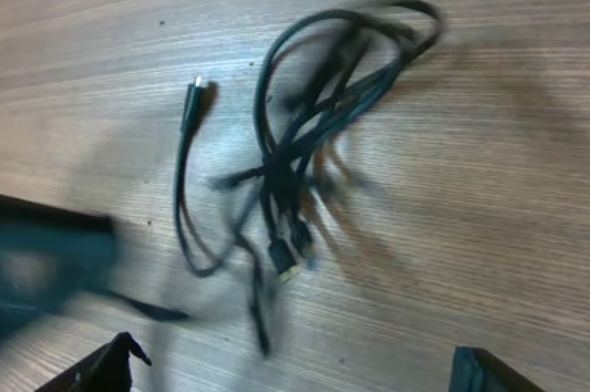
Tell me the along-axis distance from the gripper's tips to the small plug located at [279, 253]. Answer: Still 223 millimeters.
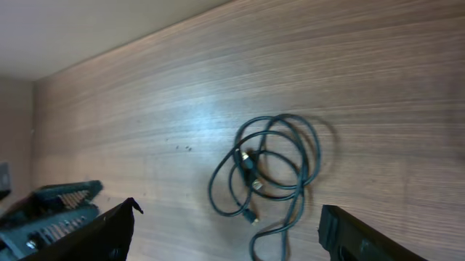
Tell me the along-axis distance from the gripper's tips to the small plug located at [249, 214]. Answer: Still 225 millimeters.
